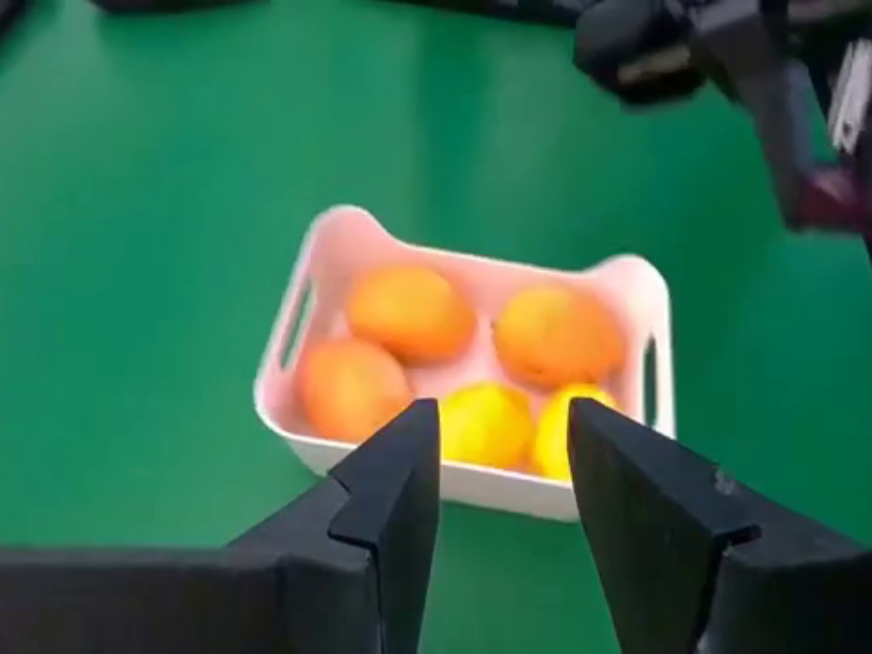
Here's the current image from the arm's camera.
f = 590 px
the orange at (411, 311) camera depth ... 12.9 inches
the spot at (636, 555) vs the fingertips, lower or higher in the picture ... lower
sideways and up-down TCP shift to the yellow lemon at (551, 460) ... 1.6 inches right, then 4.3 inches down
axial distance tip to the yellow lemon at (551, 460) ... 6.5 inches
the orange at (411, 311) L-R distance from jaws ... 1.3 inches left
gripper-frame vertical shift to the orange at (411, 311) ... 1.8 inches down
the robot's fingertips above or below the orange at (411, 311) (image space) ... below
